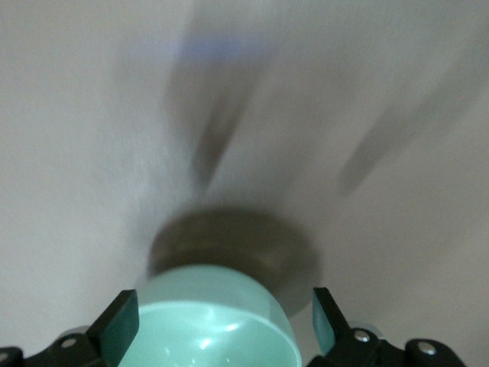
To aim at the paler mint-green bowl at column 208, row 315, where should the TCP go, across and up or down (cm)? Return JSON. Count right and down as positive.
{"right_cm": -1.9, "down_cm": 5.1}
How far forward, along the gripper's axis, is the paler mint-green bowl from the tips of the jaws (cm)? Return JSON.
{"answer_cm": 6.3}
